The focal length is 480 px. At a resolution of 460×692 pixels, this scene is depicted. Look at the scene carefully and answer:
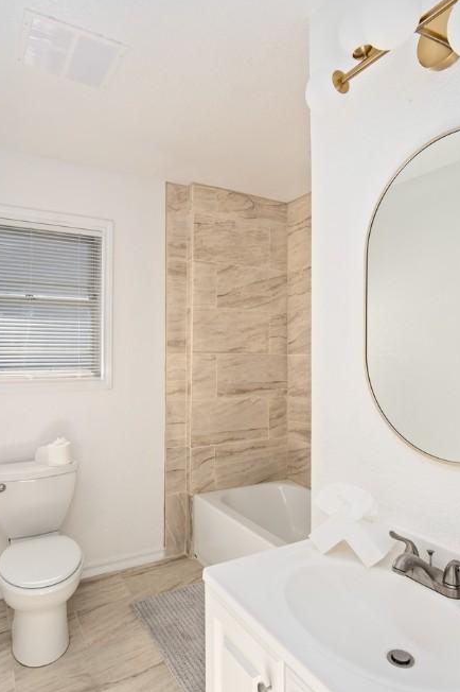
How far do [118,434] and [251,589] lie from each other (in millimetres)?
1992

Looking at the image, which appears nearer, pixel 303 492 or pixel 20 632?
pixel 20 632

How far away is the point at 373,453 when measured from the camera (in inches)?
54.8

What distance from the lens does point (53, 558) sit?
2240 millimetres

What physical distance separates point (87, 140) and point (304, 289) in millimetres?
1667

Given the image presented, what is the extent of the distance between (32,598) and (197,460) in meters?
1.31

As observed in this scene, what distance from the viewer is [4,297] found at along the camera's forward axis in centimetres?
270

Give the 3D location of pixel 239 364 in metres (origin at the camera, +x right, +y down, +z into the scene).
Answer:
(0.06, 0.13, 3.30)

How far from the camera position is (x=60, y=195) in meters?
2.84

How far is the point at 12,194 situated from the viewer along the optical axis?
271cm

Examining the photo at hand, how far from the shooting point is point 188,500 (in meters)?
3.19

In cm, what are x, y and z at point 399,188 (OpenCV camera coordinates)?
(48, -44, 133)

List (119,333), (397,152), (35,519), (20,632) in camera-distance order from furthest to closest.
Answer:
1. (119,333)
2. (35,519)
3. (20,632)
4. (397,152)

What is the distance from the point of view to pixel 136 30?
5.43 feet

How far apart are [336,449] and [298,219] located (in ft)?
7.48

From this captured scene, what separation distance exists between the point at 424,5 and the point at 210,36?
761 mm

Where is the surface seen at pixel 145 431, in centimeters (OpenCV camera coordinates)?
(-54, 55, 308)

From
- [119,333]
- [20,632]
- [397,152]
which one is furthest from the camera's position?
[119,333]

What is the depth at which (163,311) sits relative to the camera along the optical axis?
3147 mm

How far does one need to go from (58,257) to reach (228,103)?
1.37 m

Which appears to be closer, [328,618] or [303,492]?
[328,618]

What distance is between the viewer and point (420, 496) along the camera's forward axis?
1.25 m

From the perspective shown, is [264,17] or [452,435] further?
[264,17]
